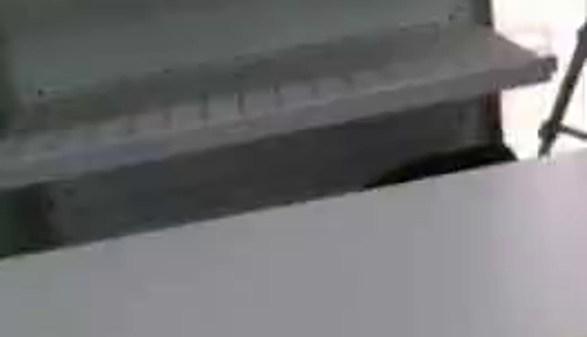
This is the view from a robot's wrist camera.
Relative to the camera, the surface at (119, 5) sits at a depth of 1.37 meters.
Measured in 3D, the distance from the surface at (97, 99) to the surface at (119, 5) is 0.18 meters.
Depth comparison of the surface at (451, 72) and the surface at (97, 99): the farther is the surface at (97, 99).
